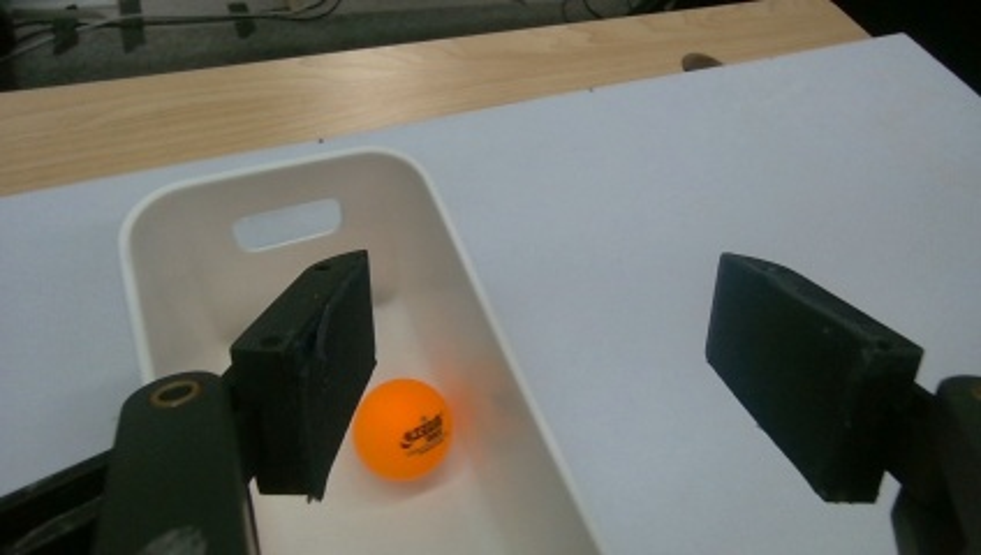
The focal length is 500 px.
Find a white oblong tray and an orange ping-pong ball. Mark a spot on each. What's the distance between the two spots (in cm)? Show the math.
White oblong tray: at (174, 202), depth ≈ 16.3 cm
Orange ping-pong ball: at (401, 426), depth ≈ 20.1 cm
Gap in the image plane ≈ 10.8 cm
Depth gap = 20.1 - 16.3 = 3.8 cm
Total distance = √(gap in the image plane² + depth gap²) = √(10.8² + 3.8²) = 11.4 cm
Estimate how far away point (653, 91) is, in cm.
39.1
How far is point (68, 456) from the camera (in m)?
0.21
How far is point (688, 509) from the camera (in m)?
0.24
